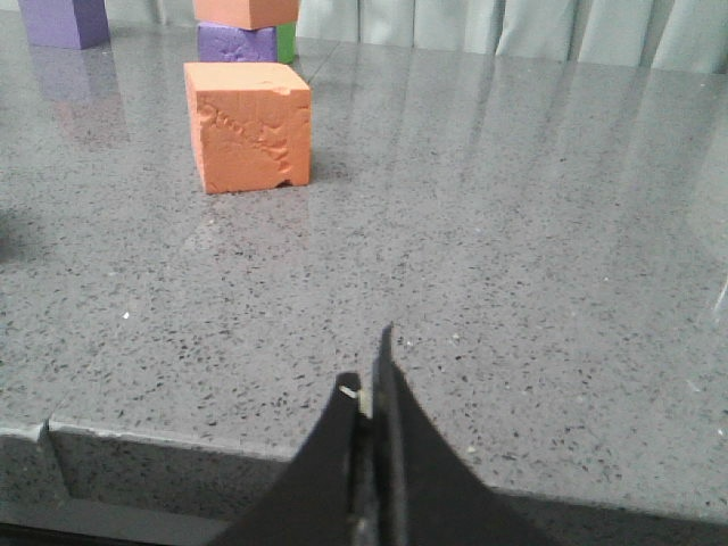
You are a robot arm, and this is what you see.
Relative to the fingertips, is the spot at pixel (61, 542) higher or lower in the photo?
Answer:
lower
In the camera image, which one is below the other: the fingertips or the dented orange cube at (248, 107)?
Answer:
the fingertips
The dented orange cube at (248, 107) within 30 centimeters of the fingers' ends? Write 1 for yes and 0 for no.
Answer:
1
